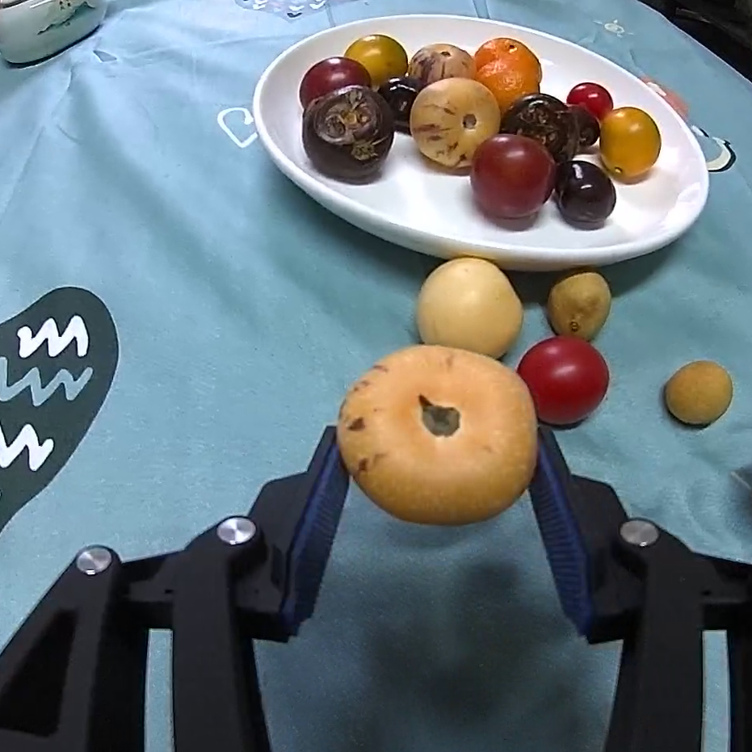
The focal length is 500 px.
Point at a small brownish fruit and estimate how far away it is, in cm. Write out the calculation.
Position in the image: (580, 305)
Opposite edges: (547, 296), (609, 311)
Apparent size = √((609 − 547)² + (311 − 296)²) = 64 px
Real size ≈ 2.6 cm
Distance from the camera = focal length × real size / apparent size = 500 × 2.6 / 64 = 20.3 cm
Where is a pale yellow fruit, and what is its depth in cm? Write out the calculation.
Position in the image: (469, 308)
Opposite edges: (419, 294), (524, 316)
Apparent size = √((524 − 419)² + (316 − 294)²) = 107 px
Real size ≈ 3.8 cm
Distance from the camera = focal length × real size / apparent size = 500 × 3.8 / 107 = 17.8 cm
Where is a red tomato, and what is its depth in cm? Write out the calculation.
Position in the image: (564, 380)
Opposite edges: (547, 338), (586, 418)
Apparent size = √((586 − 547)² + (418 − 338)²) = 89 px
Real size ≈ 3.1 cm
Distance from the camera = focal length × real size / apparent size = 500 × 3.1 / 89 = 17.4 cm
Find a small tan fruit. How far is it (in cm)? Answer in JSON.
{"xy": [697, 392], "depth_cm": 16.7}
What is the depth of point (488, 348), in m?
0.171
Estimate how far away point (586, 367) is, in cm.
16.0
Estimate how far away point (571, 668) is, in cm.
11.8
